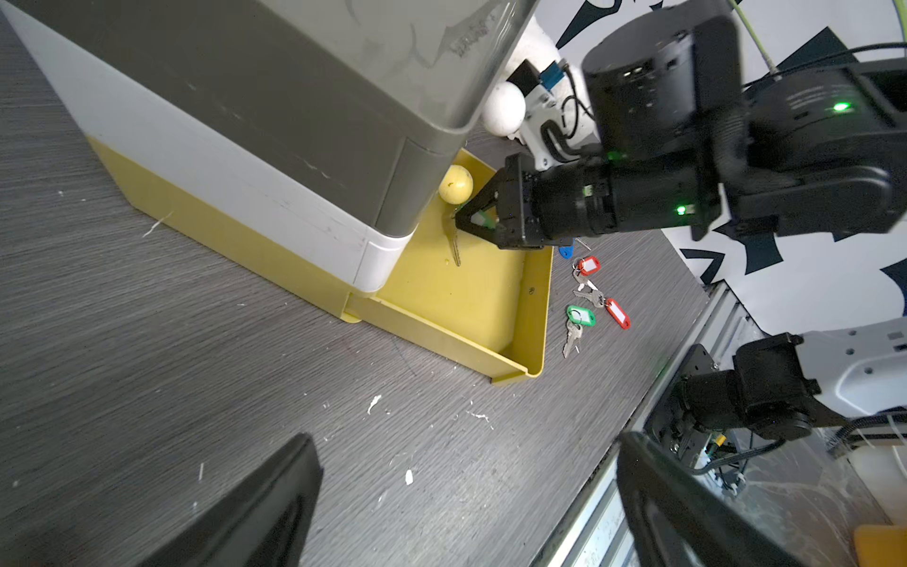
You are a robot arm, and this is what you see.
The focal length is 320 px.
end effector centering move for the yellow knob at (x=454, y=185) = 0.6 cm to the left, then 3.4 cm up
the yellow drawer at (x=537, y=315) along-axis offset from the gripper tips = 21.1 cm
TCP to the yellow knob at (x=454, y=185) along tool axis = 18.6 cm
